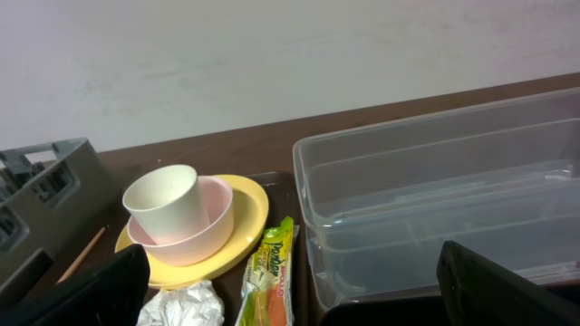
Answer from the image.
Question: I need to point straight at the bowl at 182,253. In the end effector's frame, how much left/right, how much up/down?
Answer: Left: 4.2 inches / down: 5.3 inches

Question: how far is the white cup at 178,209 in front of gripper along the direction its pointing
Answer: Roughly 6.3 inches

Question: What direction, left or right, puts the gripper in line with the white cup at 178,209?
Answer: Left

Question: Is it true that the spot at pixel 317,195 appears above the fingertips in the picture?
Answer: Yes

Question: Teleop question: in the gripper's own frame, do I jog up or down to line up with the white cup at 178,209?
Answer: Down

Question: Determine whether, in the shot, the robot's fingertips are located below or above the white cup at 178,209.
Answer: Below

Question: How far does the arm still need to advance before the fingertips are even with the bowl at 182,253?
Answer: Roughly 6.2 inches

